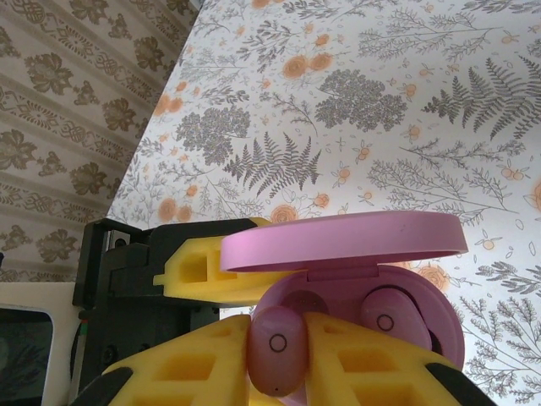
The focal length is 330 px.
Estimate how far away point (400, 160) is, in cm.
39.0
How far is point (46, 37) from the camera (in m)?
0.529
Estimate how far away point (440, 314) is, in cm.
8.8
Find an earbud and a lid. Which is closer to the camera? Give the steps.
Earbud: at (390, 312), depth ≈ 8.5 cm
Lid: at (378, 237), depth ≈ 6.3 cm
Compare the depths: 6.3 < 8.5
Closer: lid
